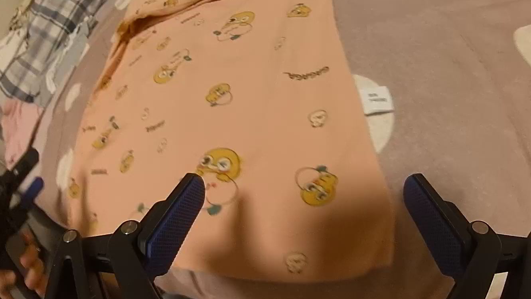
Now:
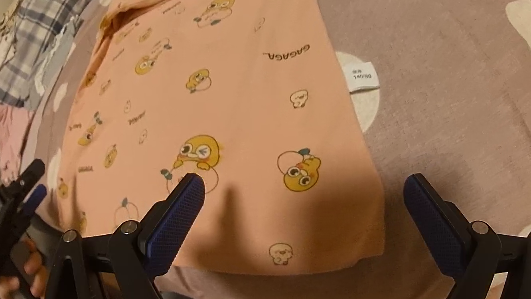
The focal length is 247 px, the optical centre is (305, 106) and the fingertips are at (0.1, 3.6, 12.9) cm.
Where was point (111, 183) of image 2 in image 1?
[126, 187]
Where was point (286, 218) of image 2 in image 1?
[302, 230]
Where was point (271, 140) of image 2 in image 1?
[290, 157]
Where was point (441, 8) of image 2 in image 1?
[453, 33]
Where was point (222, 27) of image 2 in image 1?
[242, 42]
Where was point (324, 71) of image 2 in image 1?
[342, 93]
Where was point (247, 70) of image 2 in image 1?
[268, 88]
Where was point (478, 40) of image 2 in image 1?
[488, 66]
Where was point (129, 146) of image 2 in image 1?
[147, 153]
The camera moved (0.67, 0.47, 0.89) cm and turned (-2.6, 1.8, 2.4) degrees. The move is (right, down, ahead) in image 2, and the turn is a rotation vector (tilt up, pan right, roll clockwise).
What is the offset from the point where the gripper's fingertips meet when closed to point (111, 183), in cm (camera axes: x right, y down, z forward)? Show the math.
Same point in image 1: (126, 187)
Lens distortion: too large to triangulate
Depth ≈ 15.0 cm
Right of the camera ≈ -16.2 cm
Down from the camera ≈ 6.4 cm
Offset = (right, down, depth) - fingertips = (-16.2, 6.4, 15.0) - (0.1, 3.6, 12.9) = (-16.3, 2.8, 2.1) cm
Between the fingers? no
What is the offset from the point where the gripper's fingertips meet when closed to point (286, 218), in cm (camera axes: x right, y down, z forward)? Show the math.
Same point in image 1: (302, 230)
Lens distortion: too large to triangulate
Depth ≈ 11.4 cm
Right of the camera ≈ -1.0 cm
Down from the camera ≈ 5.6 cm
Offset = (right, down, depth) - fingertips = (-1.0, 5.6, 11.4) - (0.1, 3.6, 12.9) = (-1.1, 2.0, -1.5) cm
Between the fingers? maybe
